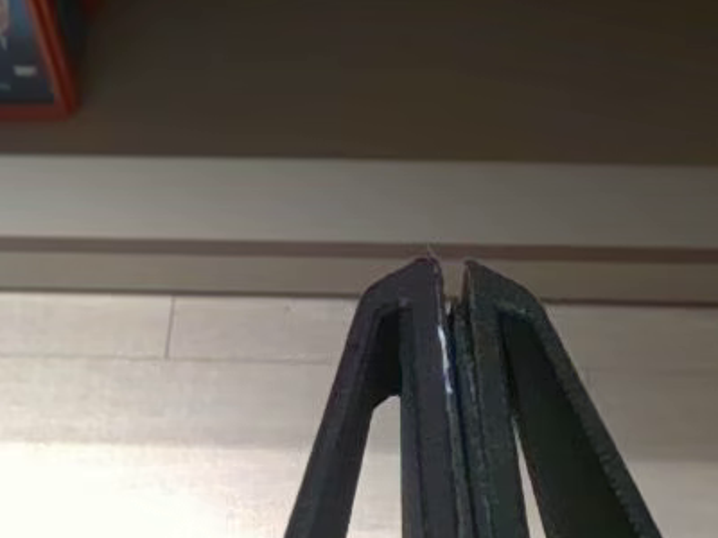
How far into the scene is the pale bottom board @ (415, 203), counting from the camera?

Approx. 838 millimeters.

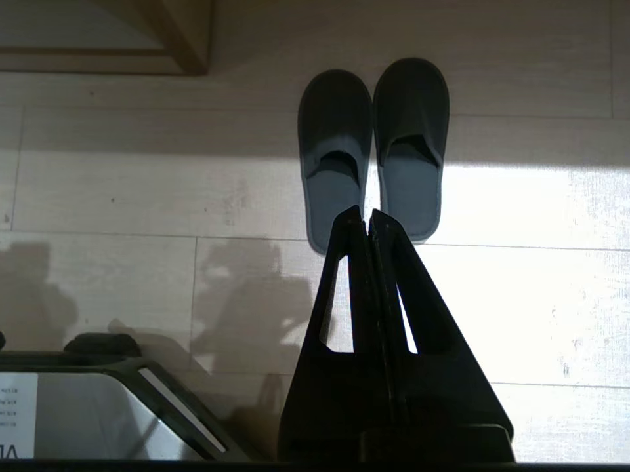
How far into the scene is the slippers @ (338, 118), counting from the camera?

Approx. 579 millimeters.

